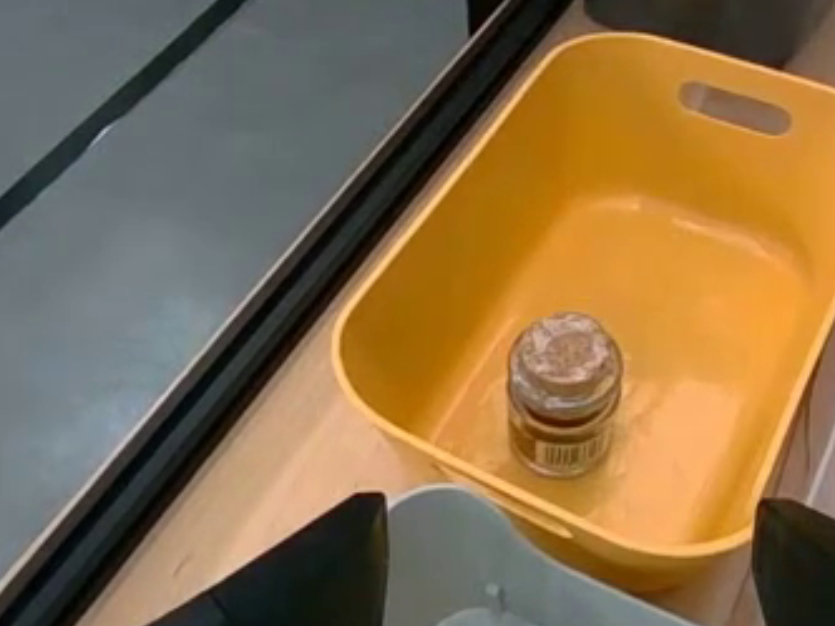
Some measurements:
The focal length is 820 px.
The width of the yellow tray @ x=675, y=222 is 0.16 meters.
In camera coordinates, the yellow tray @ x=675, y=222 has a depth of 0.38 meters.
